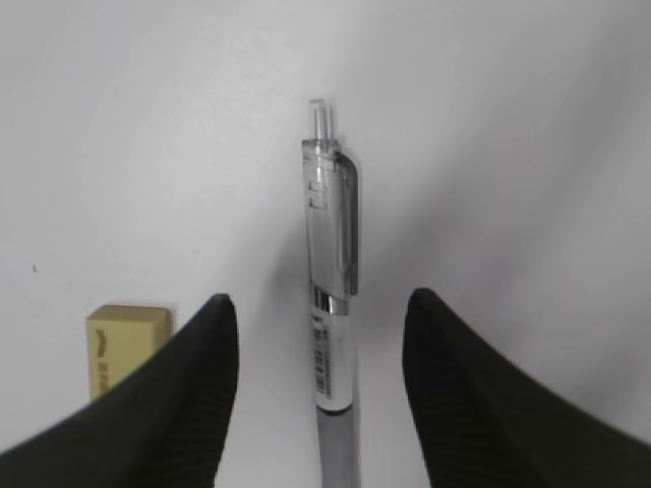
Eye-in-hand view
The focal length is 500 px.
Input: what move, relative to the hand itself, reaches the pen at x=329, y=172
Use cm.
Output: right: 0.3, up: 2.7, forward: 4.0
Input: Operator question: is the yellow eraser on the right of the gripper? Yes or no?
Output: no
Input: Along the direction of approach, how far does the yellow eraser lie ahead of the tips? Use cm.
Output: 2.6
